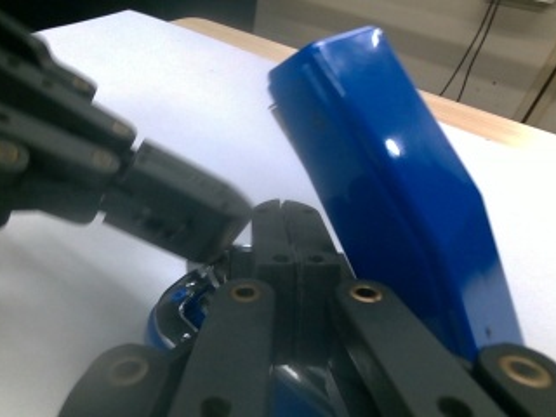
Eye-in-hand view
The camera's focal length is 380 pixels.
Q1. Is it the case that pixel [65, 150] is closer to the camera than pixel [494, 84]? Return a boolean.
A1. true

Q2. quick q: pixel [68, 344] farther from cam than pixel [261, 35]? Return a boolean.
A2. false

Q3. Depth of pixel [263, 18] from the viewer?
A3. 140 cm

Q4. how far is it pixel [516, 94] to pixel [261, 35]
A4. 89 cm

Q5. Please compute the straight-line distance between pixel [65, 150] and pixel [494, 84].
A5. 141 cm

